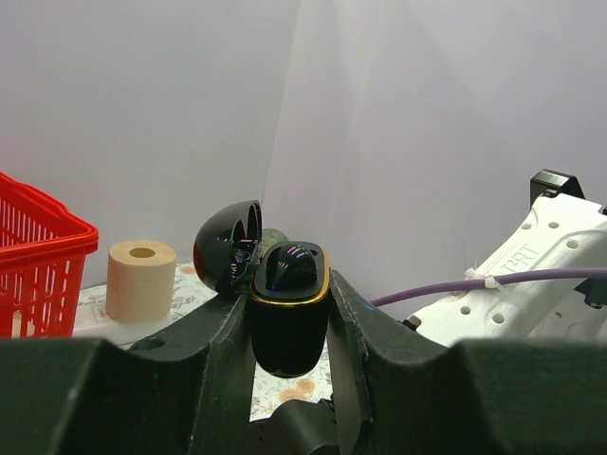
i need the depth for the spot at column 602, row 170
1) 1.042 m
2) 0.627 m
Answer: 2
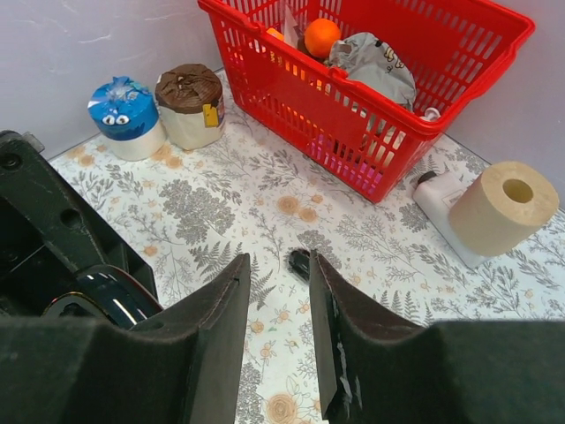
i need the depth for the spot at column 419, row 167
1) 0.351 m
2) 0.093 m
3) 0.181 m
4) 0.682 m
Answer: 4
